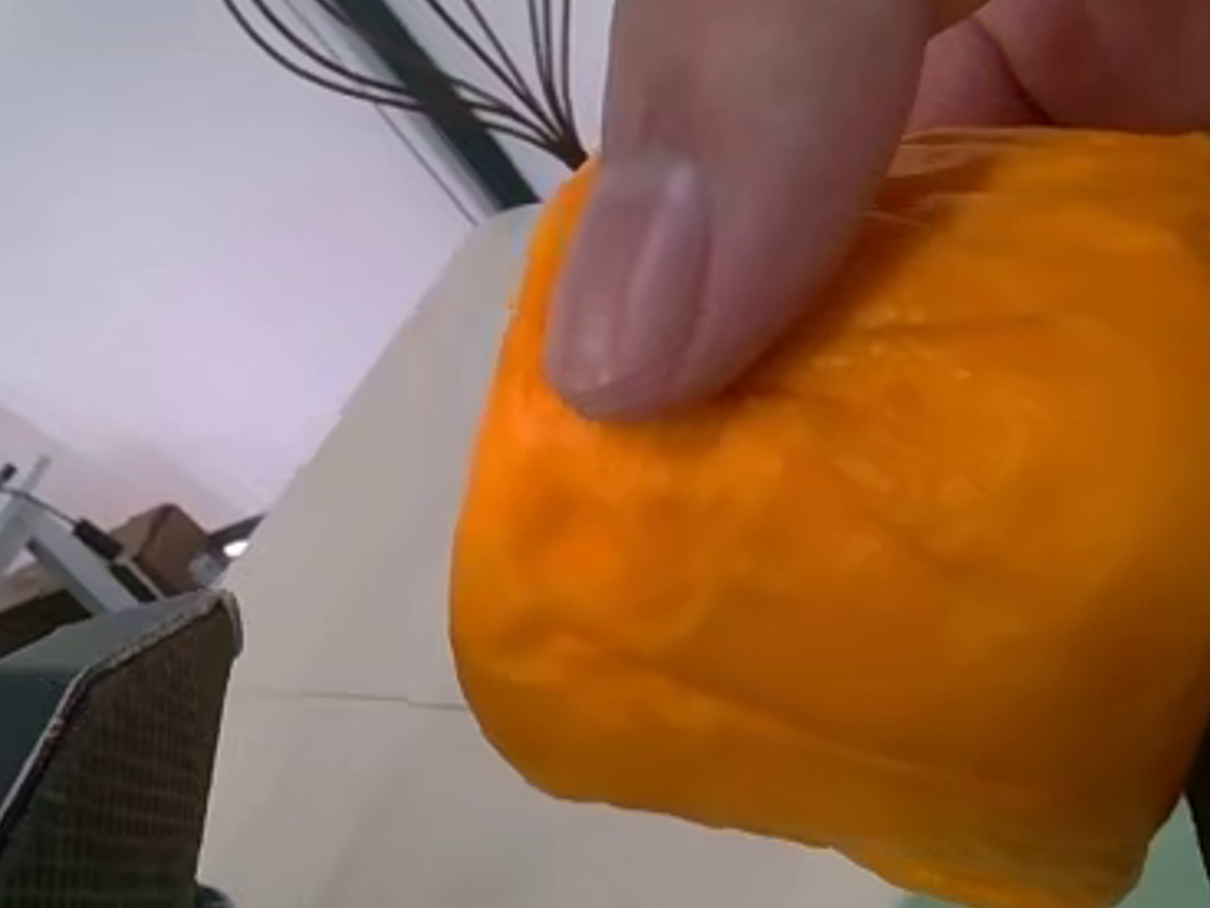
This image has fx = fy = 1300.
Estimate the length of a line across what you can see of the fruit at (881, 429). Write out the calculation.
Actual size ≈ 5.5 cm
Edge pixels: (780, 838), (956, 132)
Apparent size = √((956 − 780)² + (838 − 132)²) = 728 px
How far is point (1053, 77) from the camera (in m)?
0.127
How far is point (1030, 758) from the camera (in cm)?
8.6
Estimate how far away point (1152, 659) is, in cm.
8.4
